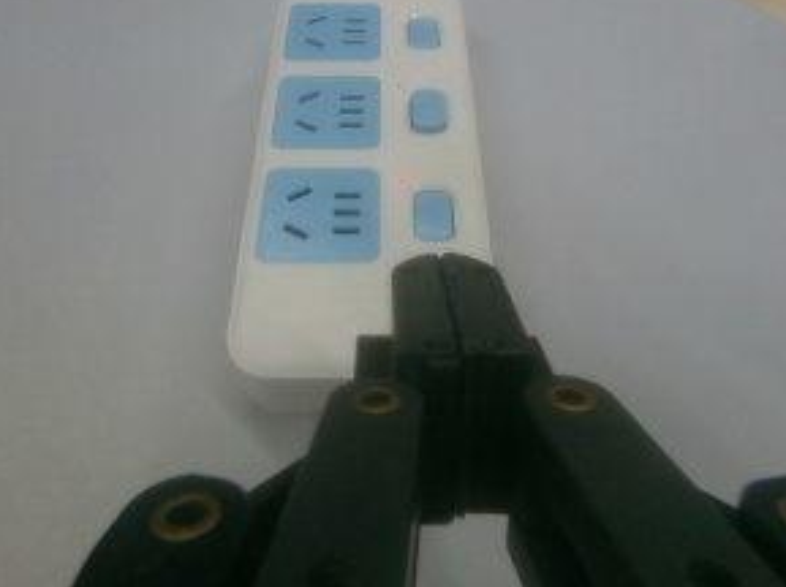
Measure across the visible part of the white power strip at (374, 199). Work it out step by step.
Real span ≈ 7.0 cm
Endpoints: (252, 182), (484, 215)
Span in the image = √((484 - 252)² + (215 - 182)²) = 234 px
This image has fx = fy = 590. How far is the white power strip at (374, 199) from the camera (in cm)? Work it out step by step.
Depth = focal length · real span / span in the image = 590 · 7.0 / 234 = 17.6 cm
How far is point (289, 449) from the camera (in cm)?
16.3
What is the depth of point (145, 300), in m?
0.187
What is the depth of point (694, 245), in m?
0.202
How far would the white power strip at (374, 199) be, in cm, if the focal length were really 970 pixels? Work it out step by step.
Depth = focal length · real span / span in the image = 970 · 7.0 / 234 = 29.0 cm
